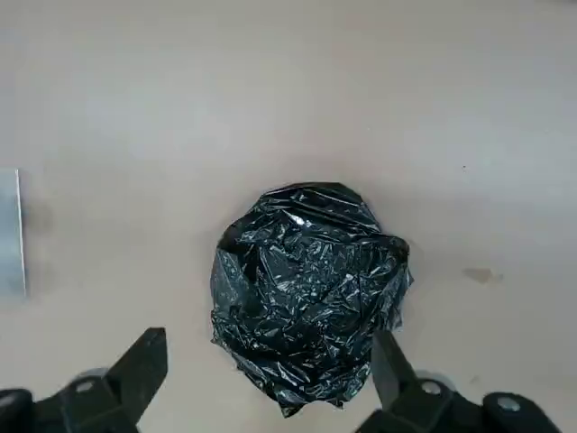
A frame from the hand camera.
(1) Does point column 94, row 419 lie farther from the camera than point column 79, row 345?
(A) Yes
(B) No
Solution: (B) No
(2) Does point column 525, row 387 lie farther from the camera than point column 128, row 36?
(A) Yes
(B) No
Solution: (A) Yes
(3) What distance is point column 366, row 115 from the camera at?
(A) 104 mm
(B) 323 mm
(C) 184 mm
(D) 570 mm
Solution: (D) 570 mm
(4) please estimate depth for point column 454, row 172
(A) 584 mm
(B) 304 mm
(C) 1124 mm
(D) 158 mm
Solution: (A) 584 mm
